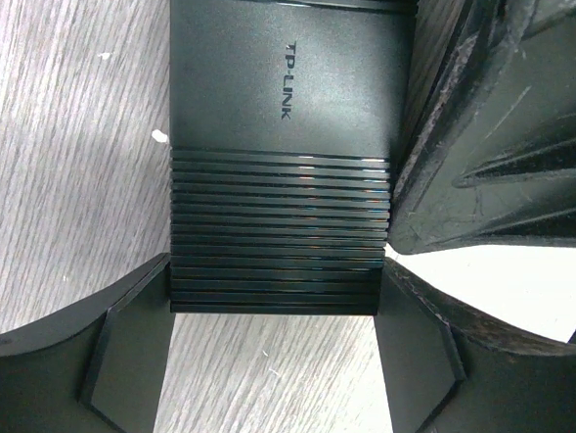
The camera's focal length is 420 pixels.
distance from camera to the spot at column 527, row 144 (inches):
4
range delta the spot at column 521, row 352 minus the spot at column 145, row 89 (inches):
-3
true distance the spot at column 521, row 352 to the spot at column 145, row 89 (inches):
5
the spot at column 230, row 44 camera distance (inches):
4
